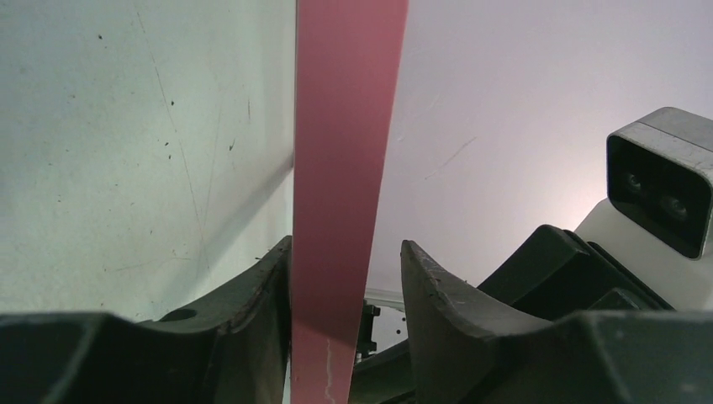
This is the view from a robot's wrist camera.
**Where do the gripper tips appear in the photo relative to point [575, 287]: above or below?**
above

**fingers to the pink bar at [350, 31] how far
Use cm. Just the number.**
9.7

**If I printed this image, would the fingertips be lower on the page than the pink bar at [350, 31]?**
yes

